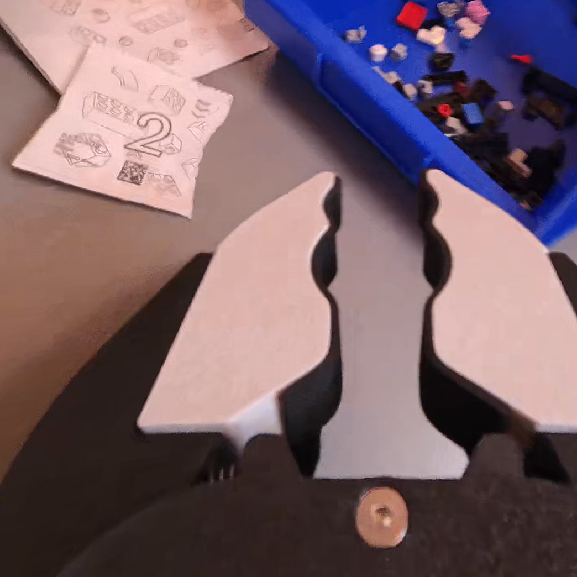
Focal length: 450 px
Looking at this photo, is the spot at pixel (192, 344) or the spot at pixel (215, 56) farther from where the picture was taken?
Answer:
The spot at pixel (215, 56)
Now find how far the spot at pixel (249, 120) is from the spot at pixel (108, 235).
Answer:
3.7 in
Which is farther out, the spot at pixel (222, 5) or the spot at pixel (108, 235)?
Answer:
The spot at pixel (222, 5)
how far away is the spot at pixel (222, 5) from the spot at pixel (152, 351)
Answer:
10.8 in
Taking the spot at pixel (152, 351) as the reference, how far behind it is the spot at pixel (564, 140) in depth?
Answer:
6.9 in
What's the as-the-crow-flies distance from the spot at pixel (564, 140) to the spot at pixel (215, 56)?
Answer:
9.1 in
Give the depth of the spot at pixel (249, 120) relative to the camera.
Answer:
9.8 in
